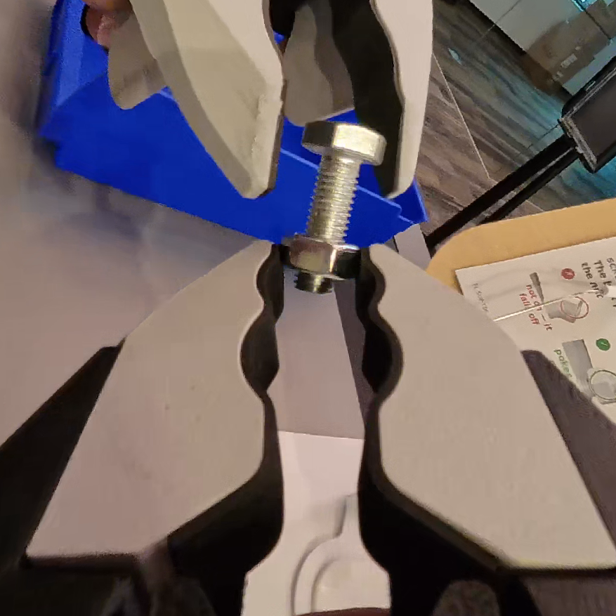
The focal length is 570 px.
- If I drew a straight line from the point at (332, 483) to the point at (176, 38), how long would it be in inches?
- 13.7 in.
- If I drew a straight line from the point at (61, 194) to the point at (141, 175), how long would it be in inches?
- 2.1 in.
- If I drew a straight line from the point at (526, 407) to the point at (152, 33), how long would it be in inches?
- 3.8 in.
